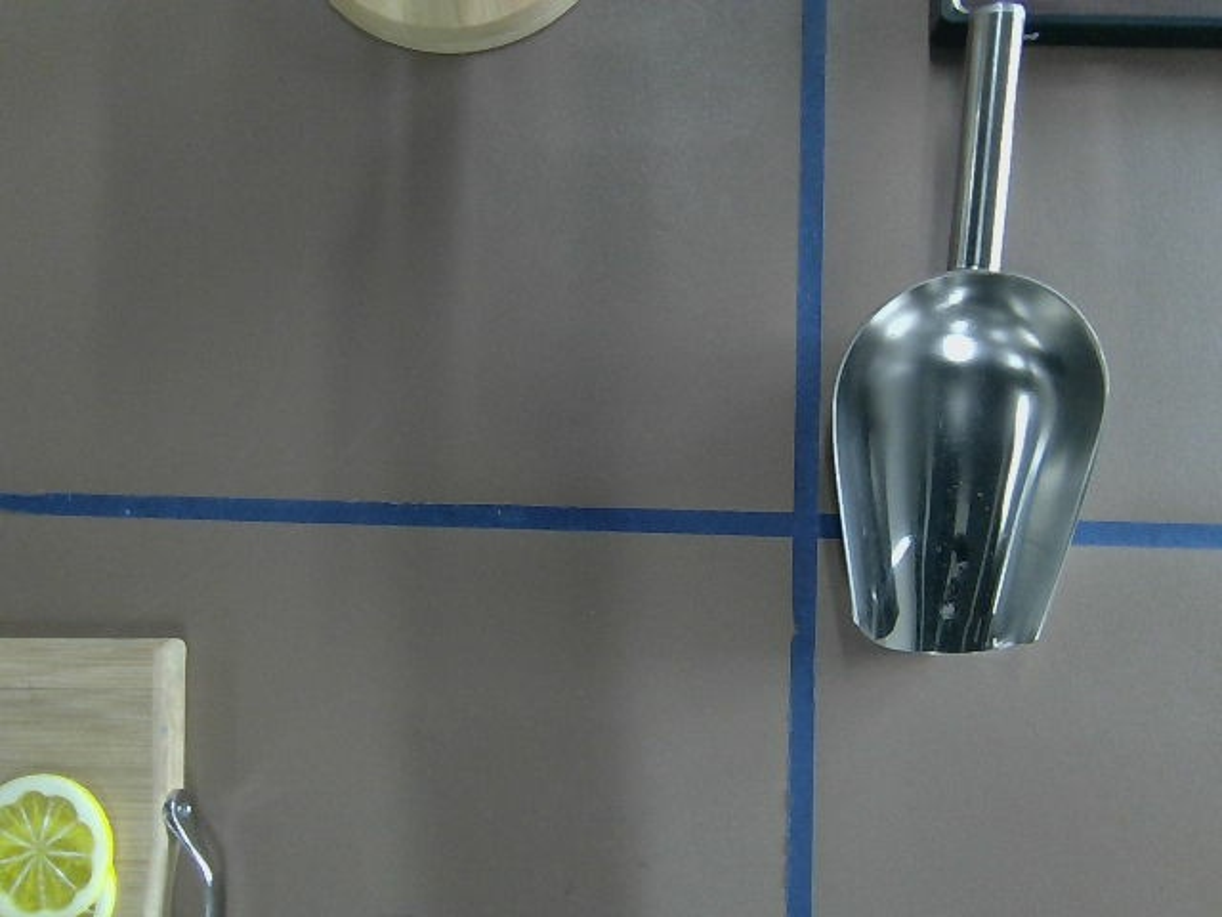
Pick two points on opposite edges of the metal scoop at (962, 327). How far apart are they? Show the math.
True size ~ 8.1 cm
Endpoints: (876, 311), (1101, 353)
Size in pixels = sqrt((1101 - 876)**2 + (353 - 311)**2) = 229 px
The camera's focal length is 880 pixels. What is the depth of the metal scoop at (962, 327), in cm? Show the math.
Distance from the camera = focal length * true size / size in pixels = 880 * 8.1 / 229 = 31.1 cm
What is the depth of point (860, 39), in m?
0.374
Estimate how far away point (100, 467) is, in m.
0.383
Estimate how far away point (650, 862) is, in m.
0.358
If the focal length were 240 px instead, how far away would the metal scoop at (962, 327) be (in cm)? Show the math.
Distance from the camera = focal length * true size / size in pixels = 240 * 8.1 / 229 = 8.5 cm
